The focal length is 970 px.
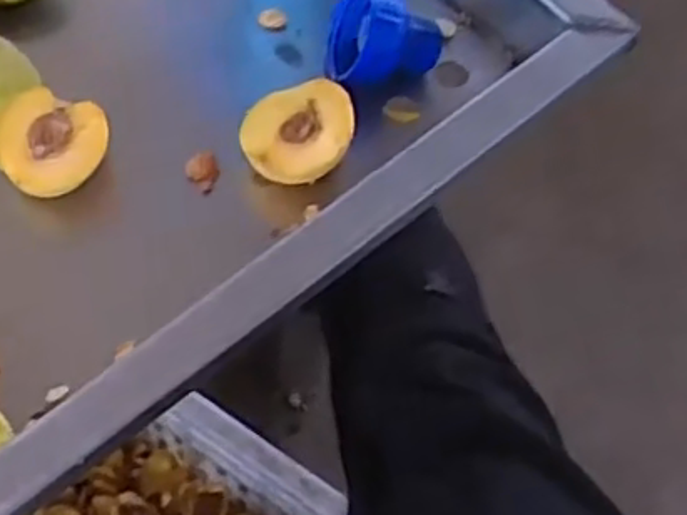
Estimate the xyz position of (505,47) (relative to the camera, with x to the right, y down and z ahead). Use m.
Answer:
(0.097, -0.125, 0.584)

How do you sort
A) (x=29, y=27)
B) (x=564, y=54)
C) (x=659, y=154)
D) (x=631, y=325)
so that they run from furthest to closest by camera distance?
(x=659, y=154)
(x=631, y=325)
(x=29, y=27)
(x=564, y=54)

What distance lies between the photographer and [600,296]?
3.152 ft

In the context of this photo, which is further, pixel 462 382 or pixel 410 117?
pixel 462 382

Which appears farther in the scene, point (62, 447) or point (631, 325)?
point (631, 325)

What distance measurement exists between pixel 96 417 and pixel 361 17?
0.264m

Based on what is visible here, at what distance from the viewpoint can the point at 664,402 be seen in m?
0.931

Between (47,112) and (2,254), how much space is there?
0.084 metres

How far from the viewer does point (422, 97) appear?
57.7 centimetres

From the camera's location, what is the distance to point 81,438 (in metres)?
0.414

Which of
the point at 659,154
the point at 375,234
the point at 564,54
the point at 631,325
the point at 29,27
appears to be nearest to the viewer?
the point at 375,234

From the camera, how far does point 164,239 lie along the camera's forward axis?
0.548 metres

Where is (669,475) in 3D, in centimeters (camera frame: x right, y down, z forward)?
(30.5, 20.4, 92.2)

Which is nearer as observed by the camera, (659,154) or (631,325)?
(631,325)

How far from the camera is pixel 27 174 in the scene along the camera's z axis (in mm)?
494

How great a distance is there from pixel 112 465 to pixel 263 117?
12.93 inches

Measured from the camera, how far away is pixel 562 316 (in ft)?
3.204

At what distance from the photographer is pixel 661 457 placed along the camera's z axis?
0.926 m

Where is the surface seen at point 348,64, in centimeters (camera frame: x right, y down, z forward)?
(0.3, -11.0, 55.3)

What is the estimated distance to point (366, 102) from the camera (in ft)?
1.821

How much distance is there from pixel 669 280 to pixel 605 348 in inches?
3.62

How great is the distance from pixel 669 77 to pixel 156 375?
1.029m

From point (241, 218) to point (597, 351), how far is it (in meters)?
0.527
